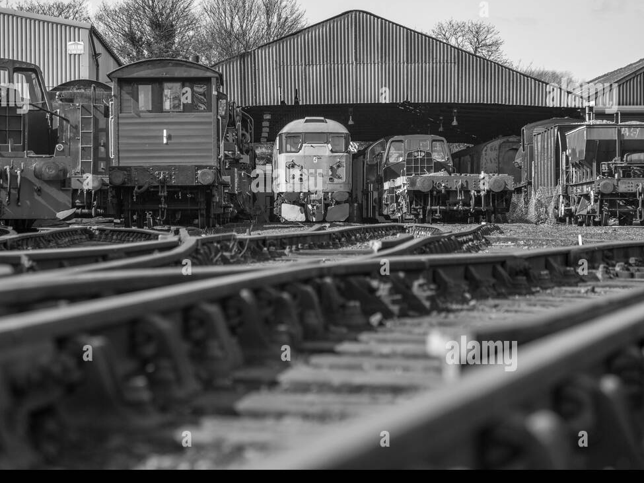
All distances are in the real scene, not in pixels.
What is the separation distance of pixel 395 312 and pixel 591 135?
18.8 metres

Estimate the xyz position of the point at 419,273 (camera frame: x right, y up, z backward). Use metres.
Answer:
(0.58, -0.19, -5.63)

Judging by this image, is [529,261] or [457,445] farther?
[529,261]

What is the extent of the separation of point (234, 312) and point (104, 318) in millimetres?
1025

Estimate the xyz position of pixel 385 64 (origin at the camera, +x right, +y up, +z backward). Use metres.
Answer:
(2.34, 6.54, -34.59)

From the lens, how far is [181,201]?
61.0ft

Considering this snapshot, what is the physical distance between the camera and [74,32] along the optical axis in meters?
33.6

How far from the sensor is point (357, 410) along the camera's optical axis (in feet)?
9.86

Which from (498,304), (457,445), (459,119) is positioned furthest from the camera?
(459,119)

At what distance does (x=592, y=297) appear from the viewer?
6317 mm

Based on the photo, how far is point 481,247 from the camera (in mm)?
12046

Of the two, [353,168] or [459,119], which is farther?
[459,119]

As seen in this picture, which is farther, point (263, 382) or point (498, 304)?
point (498, 304)

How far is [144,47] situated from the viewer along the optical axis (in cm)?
6263

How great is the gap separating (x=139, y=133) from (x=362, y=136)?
26.1 meters

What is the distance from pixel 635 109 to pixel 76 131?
23993 millimetres

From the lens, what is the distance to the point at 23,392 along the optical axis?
103 inches

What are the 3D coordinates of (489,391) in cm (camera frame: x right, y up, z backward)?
(35, -32, -201)

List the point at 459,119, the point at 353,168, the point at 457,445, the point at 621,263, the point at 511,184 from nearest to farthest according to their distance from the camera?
the point at 457,445 < the point at 621,263 < the point at 511,184 < the point at 353,168 < the point at 459,119

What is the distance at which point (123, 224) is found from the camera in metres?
19.0

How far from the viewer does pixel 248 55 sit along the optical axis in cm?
3445

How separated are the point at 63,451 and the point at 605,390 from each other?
1.52 meters

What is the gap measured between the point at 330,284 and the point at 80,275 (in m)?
1.31
